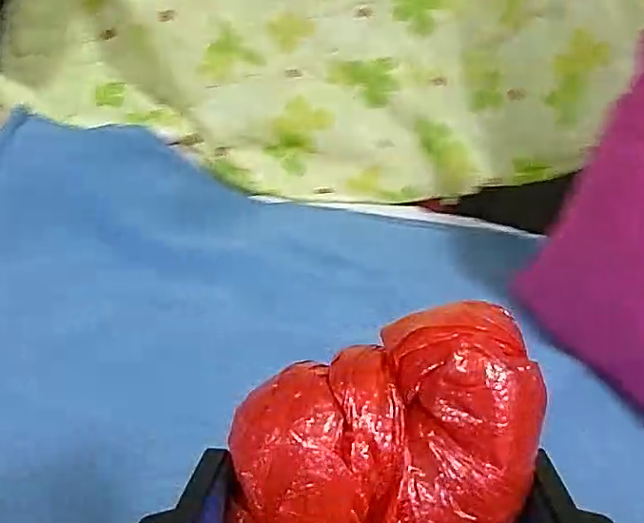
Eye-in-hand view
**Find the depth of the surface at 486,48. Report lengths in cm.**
The surface at 486,48 sits about 95.2 cm away.

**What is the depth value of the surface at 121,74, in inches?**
I'd say 37.9 in.

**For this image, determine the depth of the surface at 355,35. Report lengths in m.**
Somewhere near 0.986 m.

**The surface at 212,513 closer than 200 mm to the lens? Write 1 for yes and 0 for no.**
1

